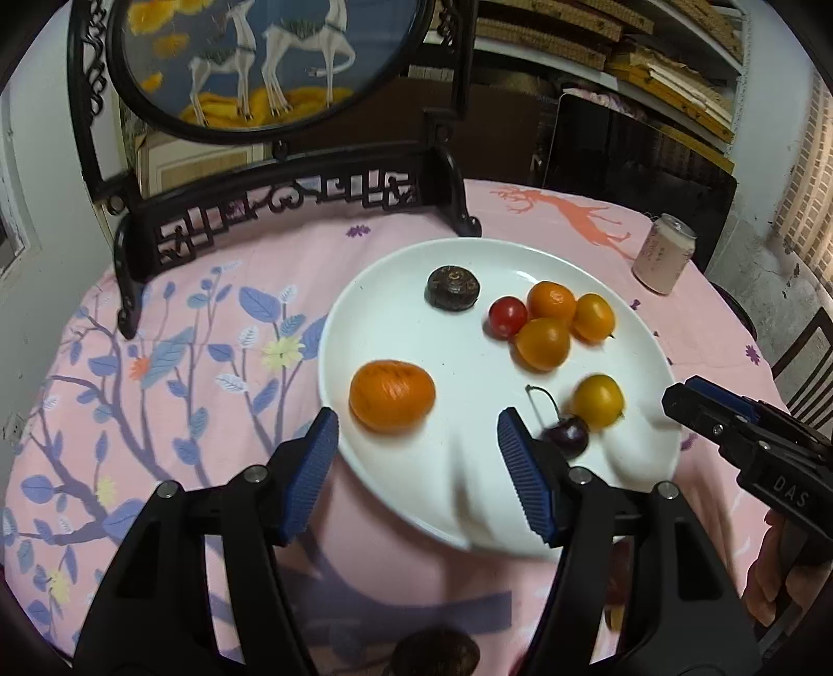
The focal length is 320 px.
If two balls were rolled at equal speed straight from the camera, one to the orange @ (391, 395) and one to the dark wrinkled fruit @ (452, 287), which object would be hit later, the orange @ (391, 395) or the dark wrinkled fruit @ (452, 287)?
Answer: the dark wrinkled fruit
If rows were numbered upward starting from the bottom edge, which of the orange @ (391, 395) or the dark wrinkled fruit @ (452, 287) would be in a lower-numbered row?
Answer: the orange
